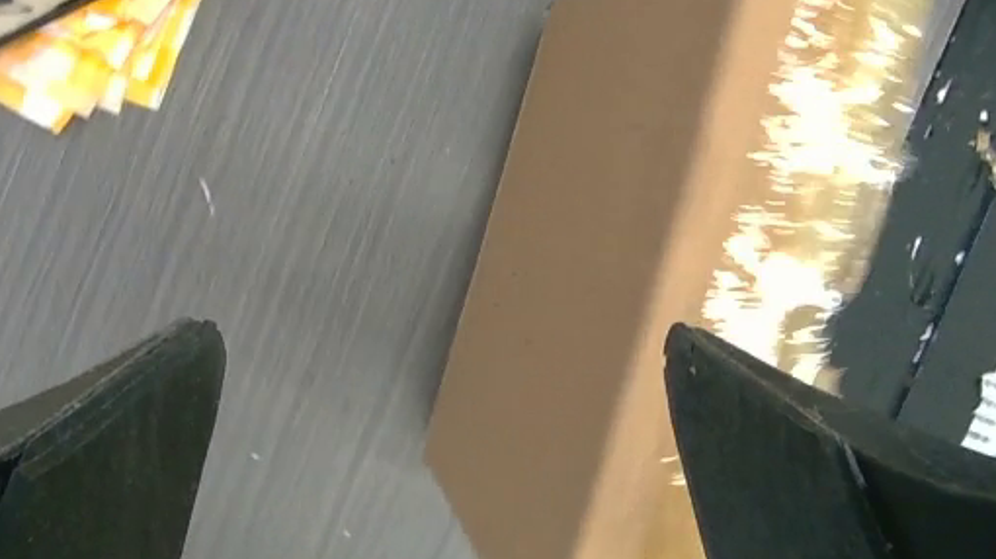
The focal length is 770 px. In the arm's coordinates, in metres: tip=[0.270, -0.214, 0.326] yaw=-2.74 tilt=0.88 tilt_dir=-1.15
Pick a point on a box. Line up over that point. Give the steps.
Box: pixel (676, 59)
Where the gripper would land: (461, 271)
Gap right in the image ≈ 0.073 m
Gap up in the image ≈ 0.077 m
Image right, in the arm's axes = (cos(yaw), sin(yaw)) = (cos(-2.74), sin(-2.74)) = (-0.920, -0.391)
Image up, in the arm's axes = (-sin(yaw), cos(yaw)) = (0.391, -0.920)
Move = gap right * image right + gap up * image up = 0.073 * (-0.920, -0.391) + 0.077 * (0.391, -0.920) = (-0.037, -0.099) m
Goal = tip + move = (0.270, -0.214) + (-0.037, -0.099) = (0.233, -0.313) m
Length of the move = sqrt((-0.037)^2 + (-0.099)^2) = 0.106 m
Already lined up (within 0.02 m)? 0.106 >= 0.02, so no
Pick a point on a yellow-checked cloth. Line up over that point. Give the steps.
Yellow-checked cloth: pixel (108, 55)
Where the gripper would land: (461, 271)
Gap right in the image ≈ -0.206 m
Gap up in the image ≈ 0.127 m
Image right, in the arm's axes = (cos(yaw), sin(yaw)) = (cos(-2.74), sin(-2.74)) = (-0.920, -0.391)
Image up, in the arm's axes = (-sin(yaw), cos(yaw)) = (0.391, -0.920)
Move = gap right * image right + gap up * image up = -0.206 * (-0.920, -0.391) + 0.127 * (0.391, -0.920) = (0.239, -0.036) m
Goal = tip + move = (0.270, -0.214) + (0.239, -0.036) = (0.509, -0.250) m
Length of the move = sqrt(0.239^2 + (-0.036)^2) = 0.242 m
Already lined up (within 0.02 m)? 0.242 >= 0.02, so no
